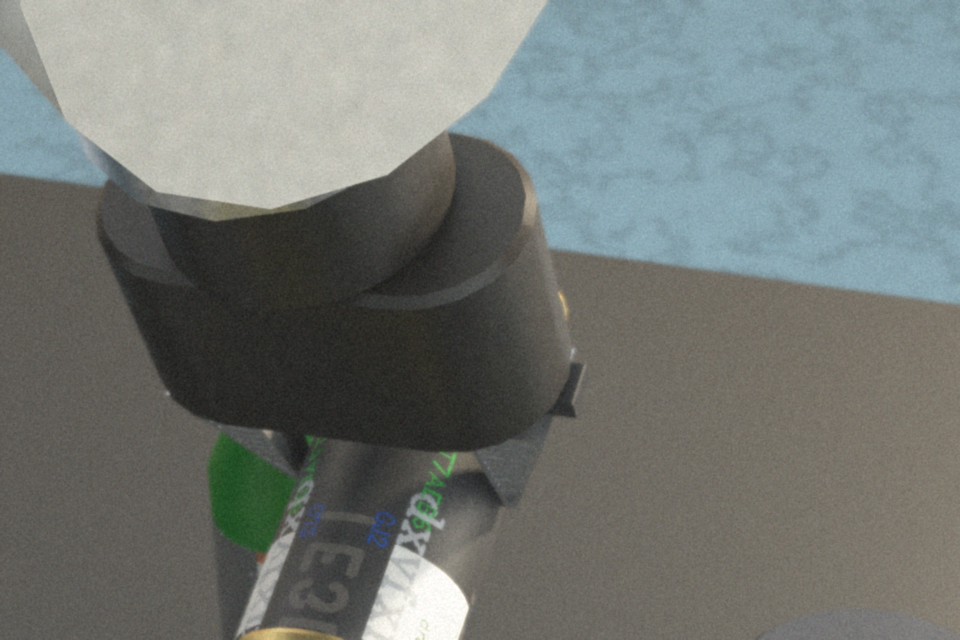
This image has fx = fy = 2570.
Measured from the camera, the spot at pixel (219, 491) is 77 centimetres away.
From the look of it, the spot at pixel (182, 339) is 59 centimetres from the camera.
From the lens, the spot at pixel (253, 273) is about 55 centimetres away.
Taking depth into account, the spot at pixel (197, 440) and the spot at pixel (219, 491) are 21 centimetres apart.
The distance between the camera and the spot at pixel (640, 433) comes out to 97 centimetres.
From the look of it, the spot at pixel (106, 42) is 44 centimetres from the camera.
